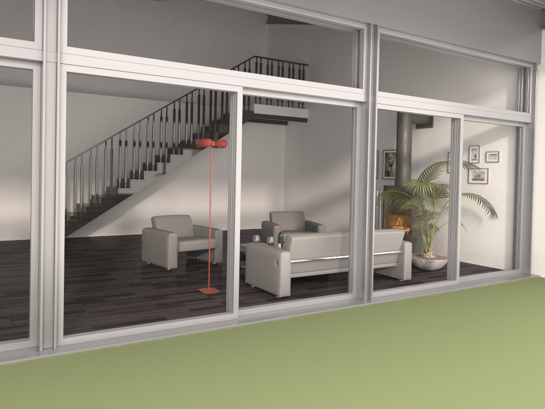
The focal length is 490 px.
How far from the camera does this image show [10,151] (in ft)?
31.4

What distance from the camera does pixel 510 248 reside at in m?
7.50

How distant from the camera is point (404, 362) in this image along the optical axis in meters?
3.77

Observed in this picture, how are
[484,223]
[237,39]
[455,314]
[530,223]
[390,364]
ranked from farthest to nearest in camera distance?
[237,39] → [484,223] → [530,223] → [455,314] → [390,364]

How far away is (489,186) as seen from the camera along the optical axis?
778 centimetres

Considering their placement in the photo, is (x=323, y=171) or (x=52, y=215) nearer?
(x=52, y=215)

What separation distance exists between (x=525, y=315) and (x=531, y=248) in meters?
2.38

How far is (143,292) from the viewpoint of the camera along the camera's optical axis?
5757mm

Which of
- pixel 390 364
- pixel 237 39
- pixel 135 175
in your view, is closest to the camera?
pixel 390 364

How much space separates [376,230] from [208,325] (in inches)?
107

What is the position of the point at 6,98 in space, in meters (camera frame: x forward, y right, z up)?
(9.47, -5.14, 2.04)

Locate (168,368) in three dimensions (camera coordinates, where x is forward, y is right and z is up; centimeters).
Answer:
(358, -74, -117)

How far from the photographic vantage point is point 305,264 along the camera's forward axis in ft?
19.1

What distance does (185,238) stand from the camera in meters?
7.42

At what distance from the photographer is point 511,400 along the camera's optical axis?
10.4 ft

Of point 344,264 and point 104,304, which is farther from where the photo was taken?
point 344,264

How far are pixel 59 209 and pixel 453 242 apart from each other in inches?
188

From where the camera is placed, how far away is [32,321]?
3.87 meters

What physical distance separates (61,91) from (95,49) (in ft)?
27.1

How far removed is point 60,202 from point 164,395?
1697mm

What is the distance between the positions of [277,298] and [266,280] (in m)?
0.26

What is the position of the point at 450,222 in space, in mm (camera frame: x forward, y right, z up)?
(6433, 2325, -235)

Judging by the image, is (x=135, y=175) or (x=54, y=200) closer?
(x=54, y=200)
